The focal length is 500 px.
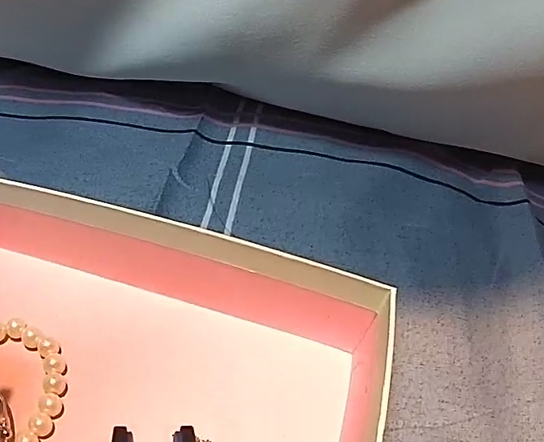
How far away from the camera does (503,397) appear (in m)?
0.217

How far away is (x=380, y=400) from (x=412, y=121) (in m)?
0.190

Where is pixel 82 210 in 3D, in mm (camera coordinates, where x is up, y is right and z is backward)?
(6, -79, -201)

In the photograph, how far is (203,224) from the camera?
0.878 ft

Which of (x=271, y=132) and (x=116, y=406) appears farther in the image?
(x=271, y=132)

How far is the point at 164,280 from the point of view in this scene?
221 millimetres

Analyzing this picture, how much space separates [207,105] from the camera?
1.136 feet

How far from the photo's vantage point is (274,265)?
0.659ft

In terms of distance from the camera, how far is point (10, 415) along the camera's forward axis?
0.550ft

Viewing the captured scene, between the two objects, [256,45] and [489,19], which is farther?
[256,45]

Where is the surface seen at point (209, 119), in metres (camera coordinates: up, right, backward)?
(0.069, -0.040, -0.335)

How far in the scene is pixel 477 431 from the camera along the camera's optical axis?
0.202 meters

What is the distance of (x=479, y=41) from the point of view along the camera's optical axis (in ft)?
0.730

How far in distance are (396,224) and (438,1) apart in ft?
0.427

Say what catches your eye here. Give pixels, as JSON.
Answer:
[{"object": "pearl bracelet", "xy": [41, 373]}]

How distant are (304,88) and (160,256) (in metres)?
0.133

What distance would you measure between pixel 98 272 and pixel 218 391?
3.22 inches
